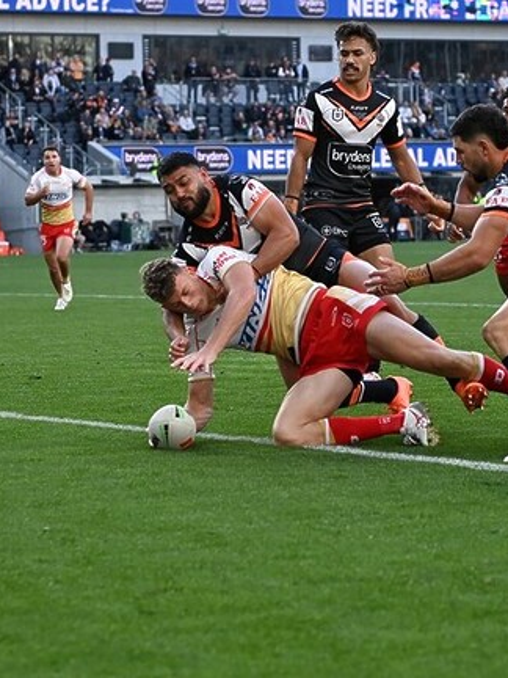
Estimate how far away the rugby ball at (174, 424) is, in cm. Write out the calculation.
Opposite edges: (147, 427), (196, 427)
Actual size ≈ 24.8 cm
Apparent size = 196 − 147 = 49 px
Focal length ≈ 1860 px
Depth = focal length × actual size / apparent size = 1860 × 24.8 / 49 = 941.4 cm
